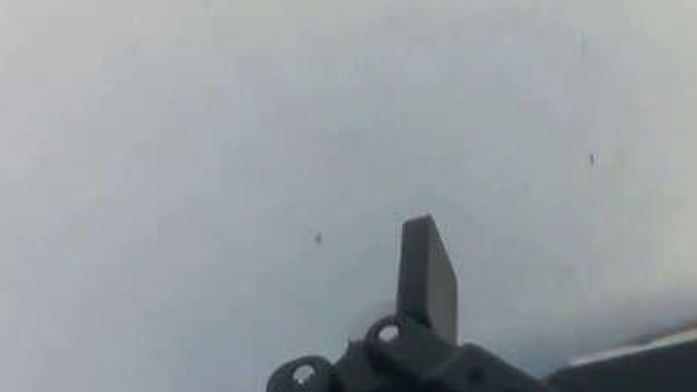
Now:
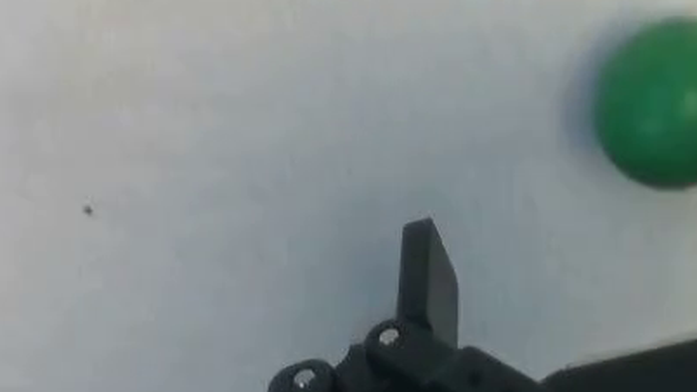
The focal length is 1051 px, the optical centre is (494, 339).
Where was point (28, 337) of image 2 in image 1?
out of view
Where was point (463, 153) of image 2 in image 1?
out of view
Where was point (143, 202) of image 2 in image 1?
out of view
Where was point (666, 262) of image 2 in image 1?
out of view
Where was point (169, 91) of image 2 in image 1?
out of view
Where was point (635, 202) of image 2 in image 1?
out of view
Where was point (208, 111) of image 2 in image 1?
out of view
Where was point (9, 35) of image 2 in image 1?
out of view
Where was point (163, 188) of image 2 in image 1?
out of view
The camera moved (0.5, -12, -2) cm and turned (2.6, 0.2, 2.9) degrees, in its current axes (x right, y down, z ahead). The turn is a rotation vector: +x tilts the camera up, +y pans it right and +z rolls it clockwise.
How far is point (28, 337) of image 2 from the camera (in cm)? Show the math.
In image 1: out of view, so can't triangulate
Estimated depth ≈ 36.8 cm
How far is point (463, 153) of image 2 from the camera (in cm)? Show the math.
In image 1: out of view, so can't triangulate
Estimated depth ≈ 31.7 cm
